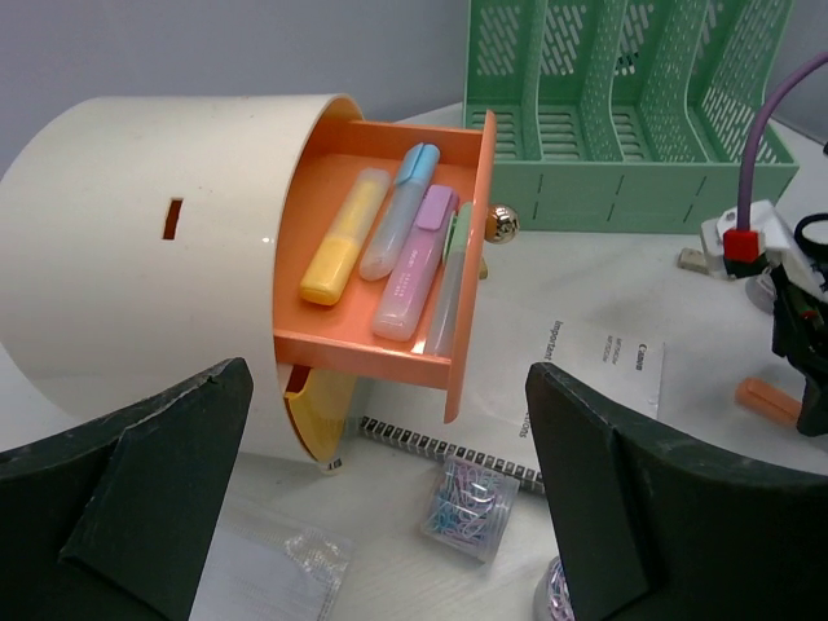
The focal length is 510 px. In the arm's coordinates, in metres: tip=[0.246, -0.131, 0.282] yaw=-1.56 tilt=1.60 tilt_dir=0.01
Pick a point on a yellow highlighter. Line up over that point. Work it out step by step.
Yellow highlighter: at (326, 277)
Where the gripper would land: (411, 591)
Offset right in the image ≈ -0.040 m
Offset up in the image ≈ 0.110 m
Image right, in the arm's axes = (cos(yaw), sin(yaw)) = (cos(-1.56), sin(-1.56)) = (0.011, -1.000)
Image up, in the arm's axes = (-sin(yaw), cos(yaw)) = (1.000, 0.011)
Move = offset right × image right + offset up × image up = -0.040 × (0.011, -1.000) + 0.110 × (1.000, 0.011) = (0.110, 0.041) m
Target = tip + move = (0.246, -0.131) + (0.110, 0.041) = (0.356, -0.090) m
Length of the move = √(0.110² + 0.041²) = 0.117 m
Lined up to begin with (within 0.02 m)? 0.117 ≥ 0.02, so no
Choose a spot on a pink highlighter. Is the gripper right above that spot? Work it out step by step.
Pink highlighter: at (406, 290)
Where the gripper would land: (411, 591)
Offset right in the image ≈ 0.003 m
Offset up in the image ≈ 0.105 m
Image right, in the arm's axes = (cos(yaw), sin(yaw)) = (cos(-1.56), sin(-1.56)) = (0.011, -1.000)
Image up, in the arm's axes = (-sin(yaw), cos(yaw)) = (1.000, 0.011)
Move = offset right × image right + offset up × image up = 0.003 × (0.011, -1.000) + 0.105 × (1.000, 0.011) = (0.105, -0.002) m
Target = tip + move = (0.246, -0.131) + (0.105, -0.002) = (0.351, -0.133) m
Length of the move = √(0.105² + (-0.002)²) = 0.105 m
Lined up (within 0.02 m)? 0.105 ≥ 0.02, so no
